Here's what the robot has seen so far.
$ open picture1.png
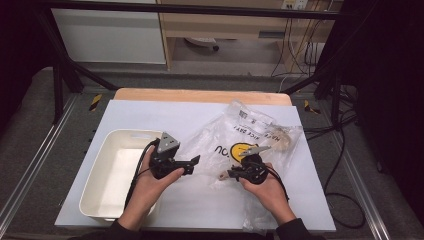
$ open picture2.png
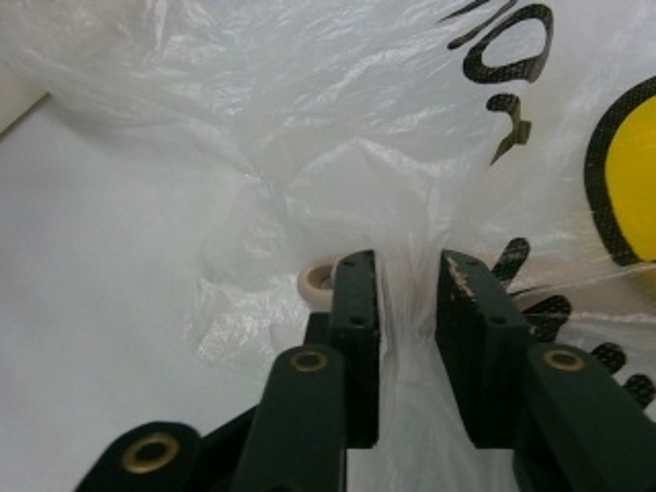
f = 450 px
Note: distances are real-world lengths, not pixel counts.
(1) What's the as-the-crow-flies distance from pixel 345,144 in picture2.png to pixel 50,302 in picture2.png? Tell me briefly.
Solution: About 12.8 cm apart.
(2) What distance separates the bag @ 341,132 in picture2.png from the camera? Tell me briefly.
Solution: The camera is 16.9 cm from the bag @ 341,132 in picture2.png.
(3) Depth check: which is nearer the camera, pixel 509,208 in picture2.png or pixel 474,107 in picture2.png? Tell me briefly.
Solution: The closer one is pixel 509,208 in picture2.png.
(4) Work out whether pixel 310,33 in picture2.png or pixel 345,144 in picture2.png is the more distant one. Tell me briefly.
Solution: That's pixel 310,33 in picture2.png.
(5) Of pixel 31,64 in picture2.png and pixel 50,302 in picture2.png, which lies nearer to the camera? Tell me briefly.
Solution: Should be pixel 50,302 in picture2.png.
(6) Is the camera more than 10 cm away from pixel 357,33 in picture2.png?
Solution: yes
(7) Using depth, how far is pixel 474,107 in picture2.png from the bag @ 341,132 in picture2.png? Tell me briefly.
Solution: Somewhere around 5.0 cm.
